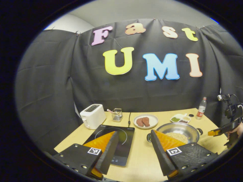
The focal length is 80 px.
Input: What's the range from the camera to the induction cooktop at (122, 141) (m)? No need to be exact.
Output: Around 0.39 meters
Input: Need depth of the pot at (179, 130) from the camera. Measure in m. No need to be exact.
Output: Around 0.38 meters
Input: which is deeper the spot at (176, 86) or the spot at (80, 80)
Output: The spot at (80, 80)
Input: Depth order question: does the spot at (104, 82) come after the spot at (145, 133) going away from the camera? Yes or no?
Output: Yes
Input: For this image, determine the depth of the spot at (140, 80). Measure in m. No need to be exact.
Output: Around 0.82 meters
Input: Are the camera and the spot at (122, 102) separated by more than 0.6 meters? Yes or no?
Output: Yes
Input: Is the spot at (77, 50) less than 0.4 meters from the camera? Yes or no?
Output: No
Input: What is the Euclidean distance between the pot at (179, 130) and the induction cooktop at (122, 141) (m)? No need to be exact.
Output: Around 0.39 meters
